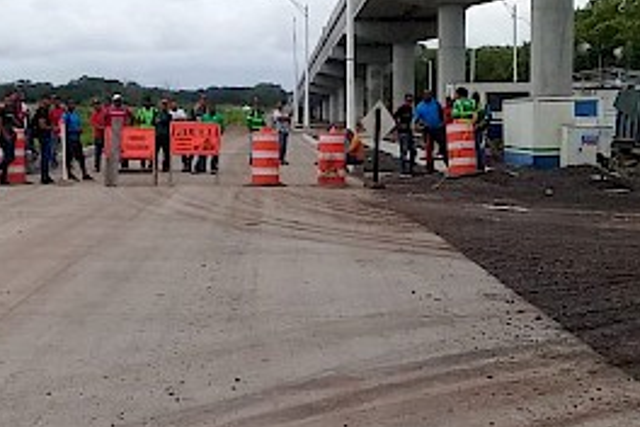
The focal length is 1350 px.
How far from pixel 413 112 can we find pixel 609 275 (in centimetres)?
1827

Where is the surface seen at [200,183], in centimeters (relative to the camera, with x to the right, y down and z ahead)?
(-243, -61, 2711)

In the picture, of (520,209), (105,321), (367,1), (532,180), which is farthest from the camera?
(367,1)

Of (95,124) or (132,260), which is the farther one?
(95,124)

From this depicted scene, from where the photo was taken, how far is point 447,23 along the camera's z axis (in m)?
62.7

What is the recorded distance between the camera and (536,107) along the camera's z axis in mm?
34267

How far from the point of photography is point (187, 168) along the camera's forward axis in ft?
102

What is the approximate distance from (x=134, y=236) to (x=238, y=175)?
47.6ft

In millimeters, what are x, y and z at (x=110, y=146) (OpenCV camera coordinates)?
(-4117, -1308, 26282)

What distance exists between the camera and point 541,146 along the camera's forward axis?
34171 millimetres

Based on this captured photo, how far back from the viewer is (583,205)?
21.2 m

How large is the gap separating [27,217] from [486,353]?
10.8m

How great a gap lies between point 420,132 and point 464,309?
20.0 meters

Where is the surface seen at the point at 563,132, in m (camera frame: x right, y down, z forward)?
(6.01, -2.00, 33.47)

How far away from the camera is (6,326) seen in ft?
33.2

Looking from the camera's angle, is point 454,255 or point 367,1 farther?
point 367,1

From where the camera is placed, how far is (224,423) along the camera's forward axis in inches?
286

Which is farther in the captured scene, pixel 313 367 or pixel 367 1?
pixel 367 1

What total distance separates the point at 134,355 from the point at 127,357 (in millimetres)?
82

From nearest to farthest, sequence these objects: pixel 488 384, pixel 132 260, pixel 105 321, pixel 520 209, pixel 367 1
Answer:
pixel 488 384
pixel 105 321
pixel 132 260
pixel 520 209
pixel 367 1

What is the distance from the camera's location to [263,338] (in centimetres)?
969

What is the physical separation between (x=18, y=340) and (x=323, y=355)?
223 cm

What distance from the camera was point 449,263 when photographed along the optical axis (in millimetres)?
13945
